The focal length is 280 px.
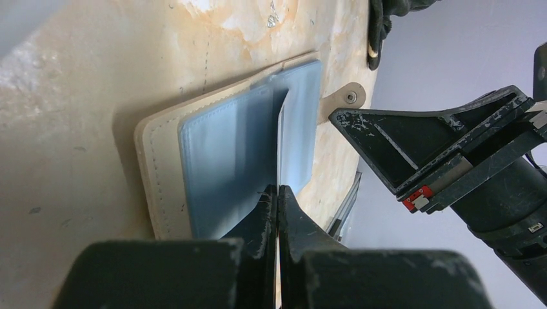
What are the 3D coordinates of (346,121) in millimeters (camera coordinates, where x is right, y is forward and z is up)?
(52, 213, 25)

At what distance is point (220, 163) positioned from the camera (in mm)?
123

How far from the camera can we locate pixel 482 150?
18.2 centimetres

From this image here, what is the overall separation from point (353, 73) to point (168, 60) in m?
0.29

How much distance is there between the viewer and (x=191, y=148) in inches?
4.07

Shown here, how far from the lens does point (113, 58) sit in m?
0.07

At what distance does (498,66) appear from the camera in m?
0.51

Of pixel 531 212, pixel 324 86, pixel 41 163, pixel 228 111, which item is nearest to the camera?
pixel 41 163

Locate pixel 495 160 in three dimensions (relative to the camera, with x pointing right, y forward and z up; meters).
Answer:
(0.131, 0.166, -0.004)

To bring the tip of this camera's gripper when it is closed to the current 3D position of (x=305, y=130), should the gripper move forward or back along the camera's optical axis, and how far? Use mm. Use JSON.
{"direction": "forward", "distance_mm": 53}

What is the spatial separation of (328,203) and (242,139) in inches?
11.43

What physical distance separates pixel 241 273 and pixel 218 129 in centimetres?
8.6

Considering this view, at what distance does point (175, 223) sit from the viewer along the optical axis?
103mm

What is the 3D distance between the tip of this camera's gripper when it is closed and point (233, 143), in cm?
3.8

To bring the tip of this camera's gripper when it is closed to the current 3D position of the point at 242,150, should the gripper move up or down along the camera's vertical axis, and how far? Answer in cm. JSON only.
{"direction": "up", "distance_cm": 2.1}

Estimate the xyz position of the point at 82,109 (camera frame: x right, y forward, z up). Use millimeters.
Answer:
(-48, 67, 11)

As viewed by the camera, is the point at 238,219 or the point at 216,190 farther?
the point at 238,219

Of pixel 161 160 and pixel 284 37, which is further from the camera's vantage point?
pixel 284 37

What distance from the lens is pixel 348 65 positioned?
304mm

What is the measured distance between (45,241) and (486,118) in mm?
221

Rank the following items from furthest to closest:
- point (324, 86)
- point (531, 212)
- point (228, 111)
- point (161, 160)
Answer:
point (324, 86), point (531, 212), point (228, 111), point (161, 160)

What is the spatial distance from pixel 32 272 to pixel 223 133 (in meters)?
0.07

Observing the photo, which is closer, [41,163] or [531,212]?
[41,163]

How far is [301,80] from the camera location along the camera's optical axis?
7.02 inches

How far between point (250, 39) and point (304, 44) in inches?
2.66

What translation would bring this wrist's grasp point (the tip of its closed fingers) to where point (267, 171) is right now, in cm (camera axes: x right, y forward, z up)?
(-0.6, 1.8, 0.9)

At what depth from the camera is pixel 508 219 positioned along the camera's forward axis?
0.18m
